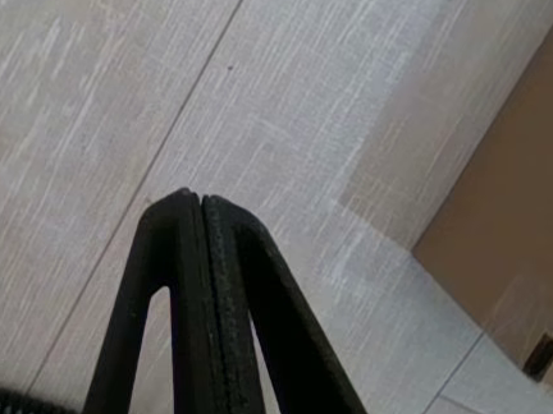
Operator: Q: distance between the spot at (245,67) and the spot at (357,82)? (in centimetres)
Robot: 5.1 centimetres.
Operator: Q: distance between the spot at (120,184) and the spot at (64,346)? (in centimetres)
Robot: 8.8 centimetres.
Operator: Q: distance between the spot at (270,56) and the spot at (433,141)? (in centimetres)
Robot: 8.7 centimetres.
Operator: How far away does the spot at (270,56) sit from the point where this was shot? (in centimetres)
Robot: 37.1 centimetres.
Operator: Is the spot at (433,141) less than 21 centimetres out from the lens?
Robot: No.
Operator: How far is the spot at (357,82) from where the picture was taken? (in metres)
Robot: 0.384 metres.
